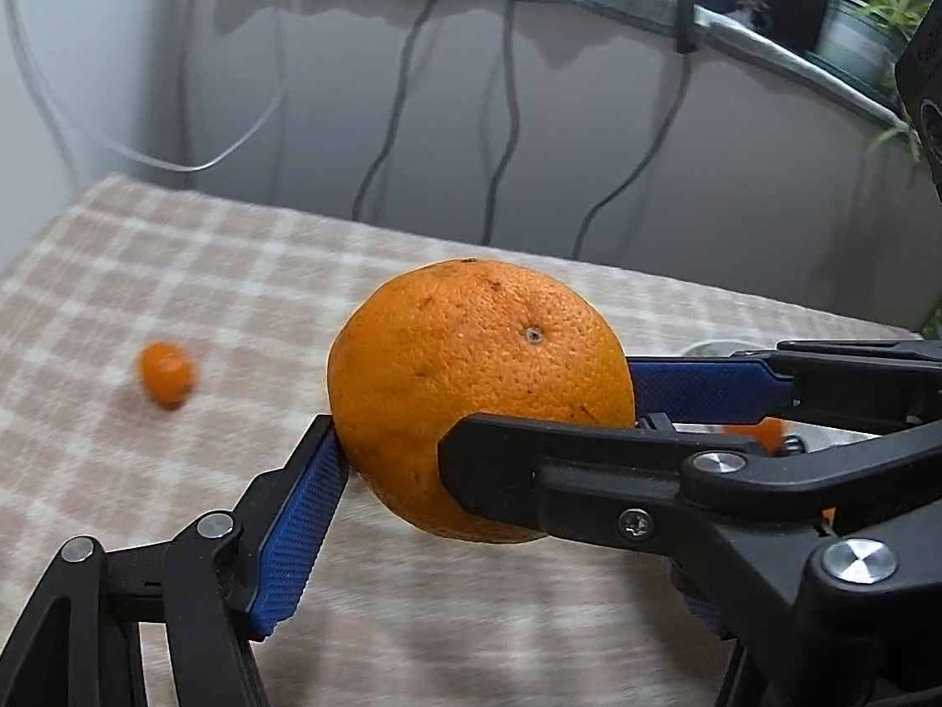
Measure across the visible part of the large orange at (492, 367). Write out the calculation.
True span ≈ 6.3 cm
Opposite edges: (381, 501), (563, 284)
Apparent span = √((563 − 381)² + (501 − 284)²) = 283 px
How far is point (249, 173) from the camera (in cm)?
48.9
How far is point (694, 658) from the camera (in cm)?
15.9
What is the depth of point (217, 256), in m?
0.272
